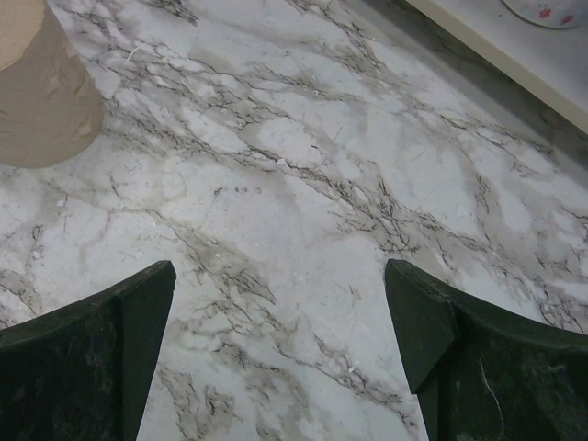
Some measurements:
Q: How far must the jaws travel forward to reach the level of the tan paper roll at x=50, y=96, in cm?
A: 15.8
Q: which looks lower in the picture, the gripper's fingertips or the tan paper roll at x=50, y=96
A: the gripper's fingertips
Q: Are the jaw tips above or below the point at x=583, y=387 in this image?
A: above
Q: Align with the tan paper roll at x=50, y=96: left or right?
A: left
